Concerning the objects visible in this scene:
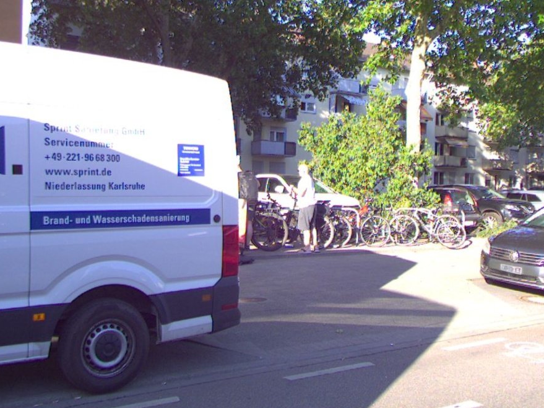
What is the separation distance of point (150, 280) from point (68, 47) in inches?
71.9

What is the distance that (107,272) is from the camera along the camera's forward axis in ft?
15.3

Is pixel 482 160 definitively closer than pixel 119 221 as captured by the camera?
No

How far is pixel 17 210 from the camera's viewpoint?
14.1 ft

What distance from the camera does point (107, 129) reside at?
4.66 m

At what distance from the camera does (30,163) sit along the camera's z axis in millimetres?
4341

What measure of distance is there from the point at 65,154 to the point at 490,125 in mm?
52855

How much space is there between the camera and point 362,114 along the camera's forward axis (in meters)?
17.5

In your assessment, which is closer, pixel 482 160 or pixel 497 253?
pixel 497 253

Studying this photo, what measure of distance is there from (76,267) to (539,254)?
23.9ft

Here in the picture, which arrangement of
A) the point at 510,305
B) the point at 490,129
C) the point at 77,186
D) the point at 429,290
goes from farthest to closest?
the point at 490,129 → the point at 429,290 → the point at 510,305 → the point at 77,186

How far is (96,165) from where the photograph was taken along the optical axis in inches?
182

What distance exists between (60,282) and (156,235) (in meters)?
0.82

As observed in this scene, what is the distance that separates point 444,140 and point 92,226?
2349 inches

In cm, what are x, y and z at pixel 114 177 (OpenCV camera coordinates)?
(-123, -19, 473)

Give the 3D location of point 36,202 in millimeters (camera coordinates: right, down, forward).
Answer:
(-1708, -13, 4405)

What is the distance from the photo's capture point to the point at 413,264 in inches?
449

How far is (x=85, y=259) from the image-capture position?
4.55m

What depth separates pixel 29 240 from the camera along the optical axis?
4341mm

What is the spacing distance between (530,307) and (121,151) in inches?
247

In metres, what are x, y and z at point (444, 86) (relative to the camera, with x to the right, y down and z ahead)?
(7.72, -5.11, 27.89)

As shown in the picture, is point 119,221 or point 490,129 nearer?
point 119,221

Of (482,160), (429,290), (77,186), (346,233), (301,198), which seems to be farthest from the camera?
(482,160)
